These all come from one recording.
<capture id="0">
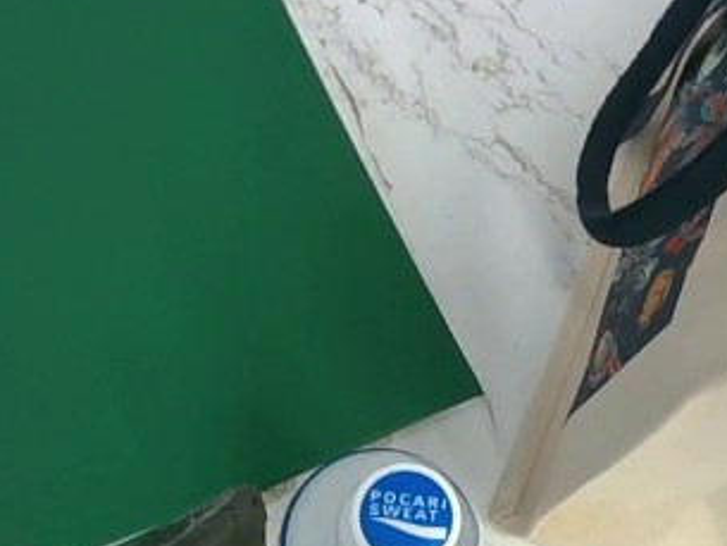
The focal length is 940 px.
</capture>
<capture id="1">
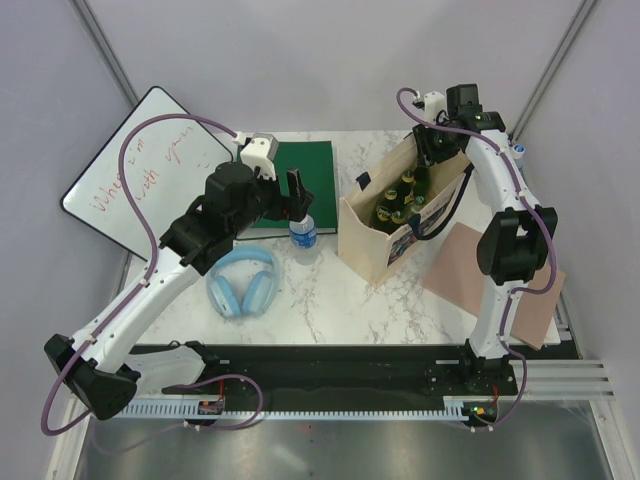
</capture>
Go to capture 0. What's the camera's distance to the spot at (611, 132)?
Roughly 392 mm
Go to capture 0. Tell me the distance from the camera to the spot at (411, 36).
Roughly 563 mm
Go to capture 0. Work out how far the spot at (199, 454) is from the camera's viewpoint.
Roughly 388 mm
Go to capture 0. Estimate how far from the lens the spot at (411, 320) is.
Roughly 434 mm
